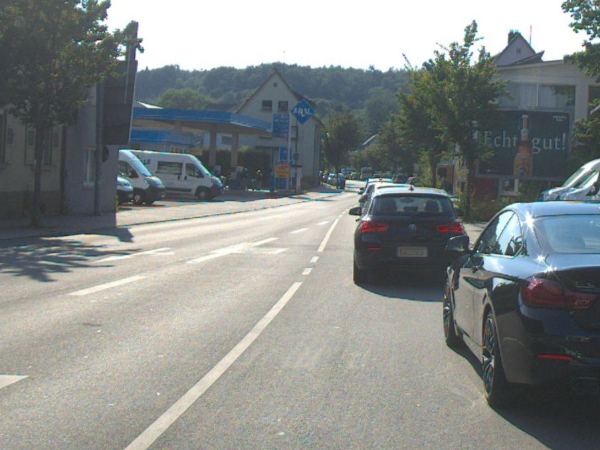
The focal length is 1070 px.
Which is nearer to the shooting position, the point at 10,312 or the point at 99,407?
the point at 99,407

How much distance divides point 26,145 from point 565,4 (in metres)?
22.3

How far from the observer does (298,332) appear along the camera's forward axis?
10952mm

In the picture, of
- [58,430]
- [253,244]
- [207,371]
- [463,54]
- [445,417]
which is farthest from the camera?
[463,54]

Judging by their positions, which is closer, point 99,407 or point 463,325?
point 99,407

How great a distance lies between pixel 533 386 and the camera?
21.3 ft

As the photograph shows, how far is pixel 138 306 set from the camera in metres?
13.1

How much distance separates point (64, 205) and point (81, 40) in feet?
24.3

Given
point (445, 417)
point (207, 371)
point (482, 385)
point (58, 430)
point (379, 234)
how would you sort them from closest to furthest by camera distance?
1. point (58, 430)
2. point (445, 417)
3. point (482, 385)
4. point (207, 371)
5. point (379, 234)

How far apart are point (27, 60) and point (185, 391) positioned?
898 inches

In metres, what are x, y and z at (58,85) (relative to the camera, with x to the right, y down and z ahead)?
(-7.00, -3.90, 32.04)

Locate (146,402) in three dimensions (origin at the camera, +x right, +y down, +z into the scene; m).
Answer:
(-1.04, 1.15, 7.50)

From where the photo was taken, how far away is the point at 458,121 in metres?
40.5

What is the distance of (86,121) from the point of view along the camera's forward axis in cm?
3935

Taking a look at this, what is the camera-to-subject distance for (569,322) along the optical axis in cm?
632

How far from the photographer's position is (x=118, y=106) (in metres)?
38.4

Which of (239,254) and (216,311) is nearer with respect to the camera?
(216,311)

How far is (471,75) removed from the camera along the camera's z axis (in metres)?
40.3

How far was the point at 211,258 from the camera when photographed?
2148 centimetres

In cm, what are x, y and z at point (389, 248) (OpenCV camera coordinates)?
(129, 33, 1548)

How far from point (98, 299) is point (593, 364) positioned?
863 centimetres

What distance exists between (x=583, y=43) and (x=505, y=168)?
567cm

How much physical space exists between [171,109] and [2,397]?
216 feet
